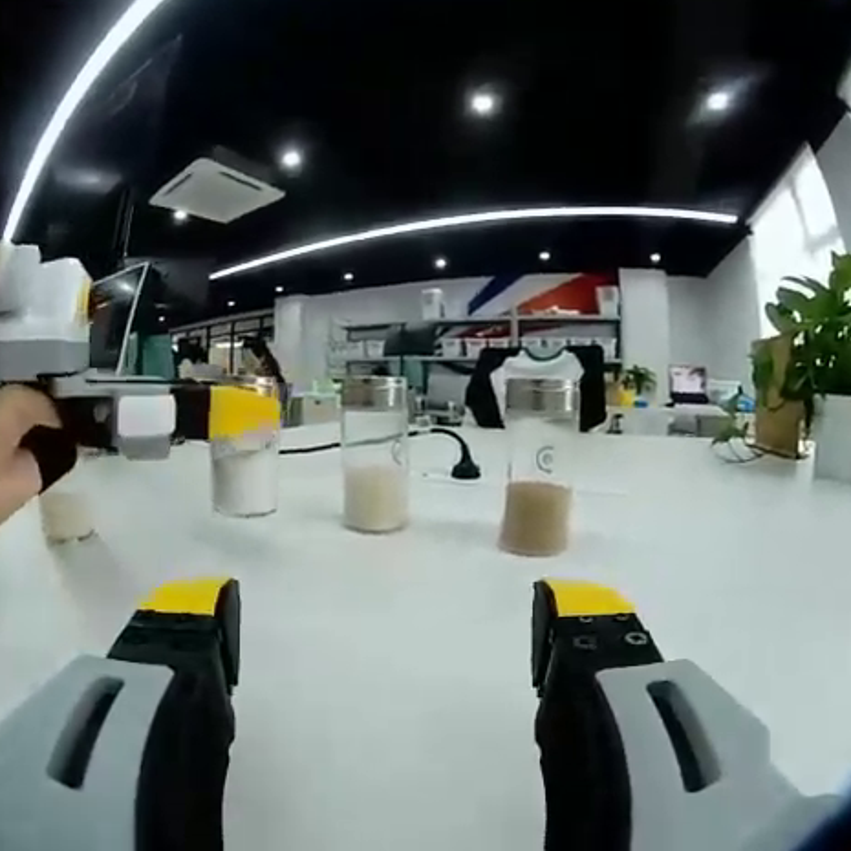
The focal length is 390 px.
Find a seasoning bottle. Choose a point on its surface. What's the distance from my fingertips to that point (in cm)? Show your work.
Where the fingertips would meet: pixel (416, 569), depth ≈ 12.8 cm
Seasoning bottle: pixel (376, 401), depth ≈ 28.6 cm
Forward = object depth − fingertip depth = 28.6 − 12.8 = 15.8 cm
Right of the fingertips ≈ -1.8 cm
Down from the fingertips ≈ -6.3 cm
Total distance = √(forward² + right² + down²) = √(15.8² + (-1.8)² + (-6.3)²) = 17.1 cm
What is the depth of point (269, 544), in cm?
26.8
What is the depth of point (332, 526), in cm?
31.0
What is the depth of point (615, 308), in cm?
412.1
